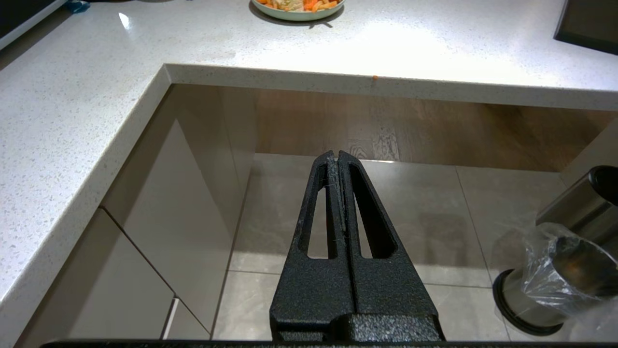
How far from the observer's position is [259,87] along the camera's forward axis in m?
0.53

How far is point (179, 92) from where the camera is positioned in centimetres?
60.8

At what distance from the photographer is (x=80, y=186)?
34.3 cm

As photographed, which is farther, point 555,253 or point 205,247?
point 555,253

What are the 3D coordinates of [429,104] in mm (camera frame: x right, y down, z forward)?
(739, -470, 1921)

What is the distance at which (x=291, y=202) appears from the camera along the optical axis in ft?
4.58

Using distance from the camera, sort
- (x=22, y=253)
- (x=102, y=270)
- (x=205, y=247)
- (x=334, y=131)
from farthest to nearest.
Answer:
(x=334, y=131), (x=205, y=247), (x=102, y=270), (x=22, y=253)

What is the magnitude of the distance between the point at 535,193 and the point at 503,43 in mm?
1178

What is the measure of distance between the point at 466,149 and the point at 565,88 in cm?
124.8

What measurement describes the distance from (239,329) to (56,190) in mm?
868

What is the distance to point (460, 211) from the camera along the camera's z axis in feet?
4.60

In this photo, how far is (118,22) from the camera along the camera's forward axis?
594 mm

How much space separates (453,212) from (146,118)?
1306mm

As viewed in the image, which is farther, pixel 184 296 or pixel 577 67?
pixel 184 296

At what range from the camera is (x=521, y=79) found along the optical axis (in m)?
0.51

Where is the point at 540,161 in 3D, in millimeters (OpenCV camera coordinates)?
(1201, -104, 1622)

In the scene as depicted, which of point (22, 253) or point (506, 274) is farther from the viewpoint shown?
point (506, 274)

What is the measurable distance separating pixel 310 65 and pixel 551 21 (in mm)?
550

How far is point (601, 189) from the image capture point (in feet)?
3.55

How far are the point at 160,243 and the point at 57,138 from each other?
26.5cm

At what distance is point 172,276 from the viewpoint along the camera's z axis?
2.127 feet

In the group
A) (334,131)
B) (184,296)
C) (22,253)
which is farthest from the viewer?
(334,131)

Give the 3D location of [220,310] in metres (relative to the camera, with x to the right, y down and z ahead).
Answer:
(-0.309, 0.448, 1.096)
